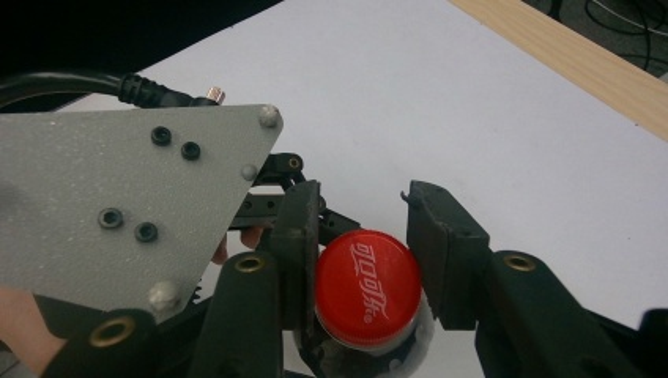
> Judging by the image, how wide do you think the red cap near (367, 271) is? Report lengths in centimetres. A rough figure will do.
3 centimetres
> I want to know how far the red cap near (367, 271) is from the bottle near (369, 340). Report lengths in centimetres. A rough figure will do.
2 centimetres
